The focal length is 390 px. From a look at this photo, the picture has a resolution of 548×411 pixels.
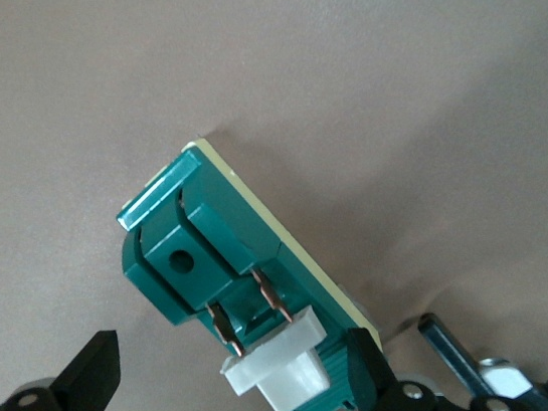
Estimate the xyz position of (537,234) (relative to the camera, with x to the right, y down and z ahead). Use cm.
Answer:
(10.8, 1.2, 16.3)

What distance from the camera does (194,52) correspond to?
0.156 meters

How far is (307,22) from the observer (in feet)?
0.489

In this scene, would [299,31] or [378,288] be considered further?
[378,288]

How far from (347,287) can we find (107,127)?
0.128 m

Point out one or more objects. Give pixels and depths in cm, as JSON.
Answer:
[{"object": "switch", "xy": [227, 253], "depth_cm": 12.7}]

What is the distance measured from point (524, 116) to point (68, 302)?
8.68 inches

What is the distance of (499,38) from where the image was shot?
0.474 feet

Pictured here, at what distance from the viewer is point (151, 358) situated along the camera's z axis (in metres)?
0.197

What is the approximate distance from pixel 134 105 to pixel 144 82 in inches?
0.41

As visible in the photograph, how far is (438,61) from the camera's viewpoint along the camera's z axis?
5.85 inches

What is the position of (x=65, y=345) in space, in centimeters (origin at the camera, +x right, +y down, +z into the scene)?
(-10.9, 7.3, 20.0)

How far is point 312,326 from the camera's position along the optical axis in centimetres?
13.5

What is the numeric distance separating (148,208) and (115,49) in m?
0.070

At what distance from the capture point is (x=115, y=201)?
176 millimetres

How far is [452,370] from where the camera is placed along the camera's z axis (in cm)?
17.0

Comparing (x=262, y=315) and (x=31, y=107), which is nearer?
(x=262, y=315)
